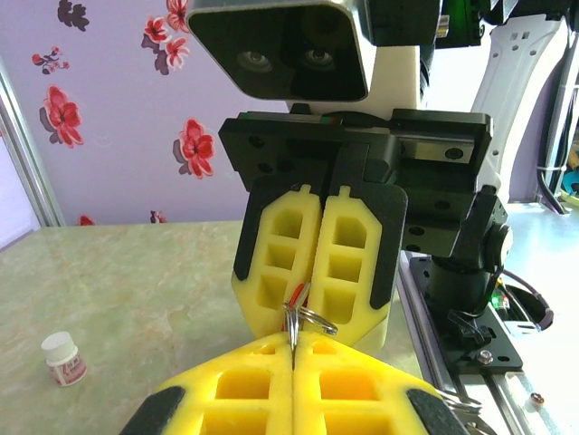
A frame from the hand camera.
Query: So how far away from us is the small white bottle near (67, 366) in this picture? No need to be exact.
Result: 36 centimeters.
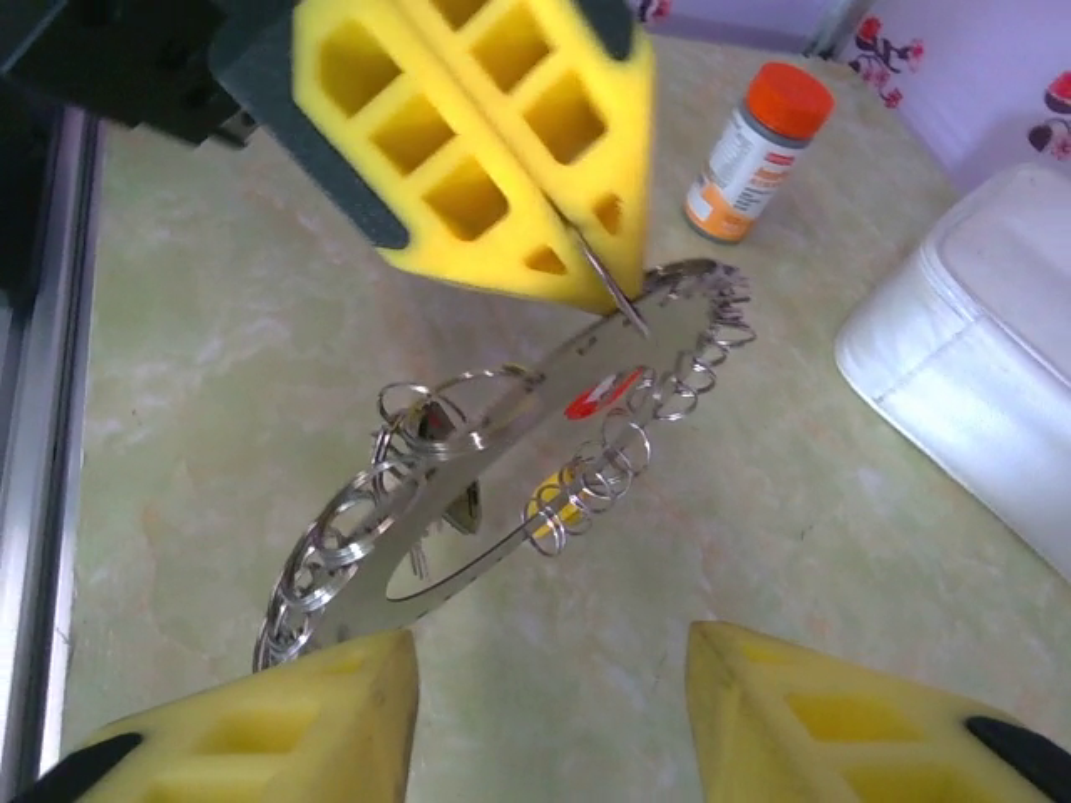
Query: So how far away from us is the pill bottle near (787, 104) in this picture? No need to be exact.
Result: 38 centimeters.
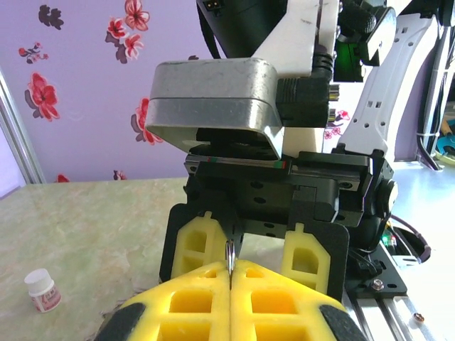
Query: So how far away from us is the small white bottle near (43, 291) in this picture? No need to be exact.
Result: 35 centimeters.
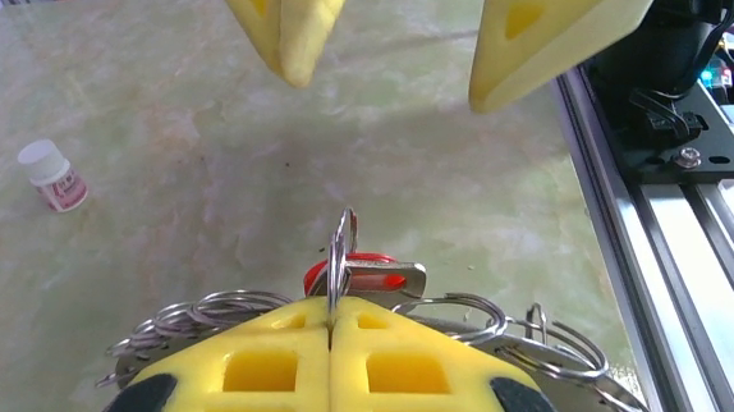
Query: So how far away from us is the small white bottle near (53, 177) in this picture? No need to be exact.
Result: 36 centimeters.
